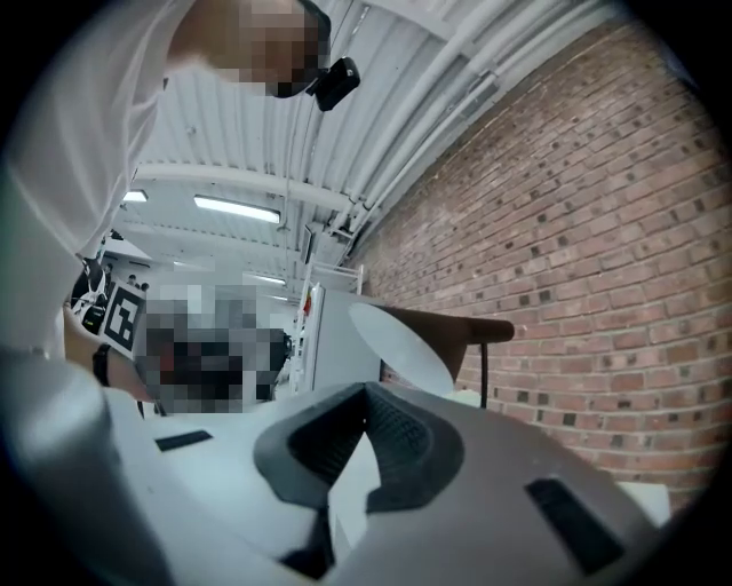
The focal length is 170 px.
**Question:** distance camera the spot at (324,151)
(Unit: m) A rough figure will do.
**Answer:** Close to 1.51 m.

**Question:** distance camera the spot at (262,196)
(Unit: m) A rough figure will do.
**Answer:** Close to 1.88 m.

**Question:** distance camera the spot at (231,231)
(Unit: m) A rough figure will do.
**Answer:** Close to 2.69 m.

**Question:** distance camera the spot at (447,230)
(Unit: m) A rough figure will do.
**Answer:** Close to 1.01 m.

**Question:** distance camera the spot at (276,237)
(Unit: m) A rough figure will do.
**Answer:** Close to 2.85 m.

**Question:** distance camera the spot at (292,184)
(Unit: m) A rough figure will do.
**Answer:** Close to 1.75 m.

